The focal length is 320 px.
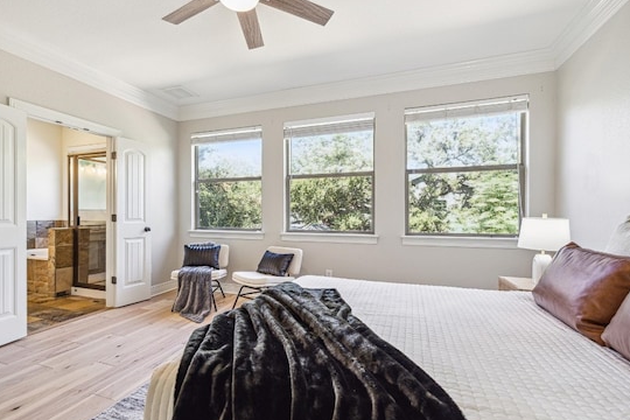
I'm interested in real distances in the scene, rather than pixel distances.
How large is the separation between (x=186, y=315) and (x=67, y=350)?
1128mm

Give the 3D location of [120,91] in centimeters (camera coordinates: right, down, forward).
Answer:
(-236, -143, 380)

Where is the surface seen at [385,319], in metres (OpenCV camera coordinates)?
(0.32, 0.51, 1.51)

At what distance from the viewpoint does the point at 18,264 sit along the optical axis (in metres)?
2.68

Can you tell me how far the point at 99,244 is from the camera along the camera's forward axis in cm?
452

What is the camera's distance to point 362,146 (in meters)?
3.93

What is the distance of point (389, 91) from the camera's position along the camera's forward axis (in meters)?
3.78

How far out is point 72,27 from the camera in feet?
8.62

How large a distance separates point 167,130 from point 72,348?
3.07 metres

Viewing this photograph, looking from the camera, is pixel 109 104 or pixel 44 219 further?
pixel 44 219

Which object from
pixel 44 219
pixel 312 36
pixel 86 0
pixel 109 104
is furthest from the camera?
pixel 44 219

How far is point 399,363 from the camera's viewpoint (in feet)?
3.07

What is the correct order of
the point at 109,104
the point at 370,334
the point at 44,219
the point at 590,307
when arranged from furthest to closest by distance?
the point at 44,219, the point at 109,104, the point at 590,307, the point at 370,334

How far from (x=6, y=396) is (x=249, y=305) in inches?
71.2

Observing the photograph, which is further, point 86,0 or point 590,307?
point 86,0

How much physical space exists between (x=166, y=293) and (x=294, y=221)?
2.12 m

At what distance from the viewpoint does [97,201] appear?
4.82m

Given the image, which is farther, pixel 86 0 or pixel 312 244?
pixel 312 244

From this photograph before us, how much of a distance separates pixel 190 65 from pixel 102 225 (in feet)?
9.16

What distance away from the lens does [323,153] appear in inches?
161

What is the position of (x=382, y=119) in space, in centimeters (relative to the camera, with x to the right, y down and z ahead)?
(75, -103, 380)

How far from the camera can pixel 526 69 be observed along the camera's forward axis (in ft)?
11.1

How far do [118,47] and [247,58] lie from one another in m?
1.21
